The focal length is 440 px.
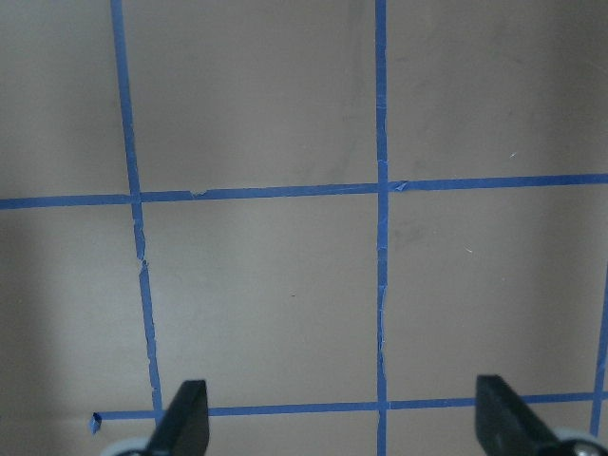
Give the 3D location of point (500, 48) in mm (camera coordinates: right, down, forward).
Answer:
(181, -168, 409)

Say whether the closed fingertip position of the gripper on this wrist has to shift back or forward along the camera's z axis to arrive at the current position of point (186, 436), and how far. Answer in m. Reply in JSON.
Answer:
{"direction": "back", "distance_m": 0.039}

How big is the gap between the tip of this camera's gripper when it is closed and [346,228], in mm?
287

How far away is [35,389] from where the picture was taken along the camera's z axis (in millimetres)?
472

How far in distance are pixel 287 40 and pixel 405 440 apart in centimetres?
43.4

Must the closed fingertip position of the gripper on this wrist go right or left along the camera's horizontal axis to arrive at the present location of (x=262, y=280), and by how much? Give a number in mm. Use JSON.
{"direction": "left", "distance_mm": 56}

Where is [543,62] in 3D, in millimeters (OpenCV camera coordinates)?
(223, -157, 411)

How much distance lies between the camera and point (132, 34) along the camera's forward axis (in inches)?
15.90

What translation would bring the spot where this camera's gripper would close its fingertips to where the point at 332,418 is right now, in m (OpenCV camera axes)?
(0.017, 0.148, 0.321)

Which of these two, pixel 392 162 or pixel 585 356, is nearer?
pixel 392 162

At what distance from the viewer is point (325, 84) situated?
0.413 meters

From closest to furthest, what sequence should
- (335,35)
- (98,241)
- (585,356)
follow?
(335,35), (98,241), (585,356)

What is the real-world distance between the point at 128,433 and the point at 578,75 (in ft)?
1.926

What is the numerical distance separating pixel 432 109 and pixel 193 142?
0.230 metres

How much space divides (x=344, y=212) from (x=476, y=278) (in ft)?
0.502

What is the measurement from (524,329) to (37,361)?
0.516 metres

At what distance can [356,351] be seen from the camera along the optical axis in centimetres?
46.6

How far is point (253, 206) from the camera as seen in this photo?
43.6 centimetres

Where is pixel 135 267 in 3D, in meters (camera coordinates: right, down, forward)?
(-0.172, 0.038, 0.446)

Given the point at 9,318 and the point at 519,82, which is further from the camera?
the point at 9,318

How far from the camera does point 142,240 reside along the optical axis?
441 millimetres

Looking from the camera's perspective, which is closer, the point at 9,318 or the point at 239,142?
the point at 239,142

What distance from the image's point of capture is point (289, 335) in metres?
0.462

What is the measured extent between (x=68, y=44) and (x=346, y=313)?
1.217 ft

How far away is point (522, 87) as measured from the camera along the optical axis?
416mm

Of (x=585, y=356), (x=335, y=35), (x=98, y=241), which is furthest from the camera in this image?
(x=585, y=356)

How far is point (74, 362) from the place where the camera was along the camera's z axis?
1.528 ft
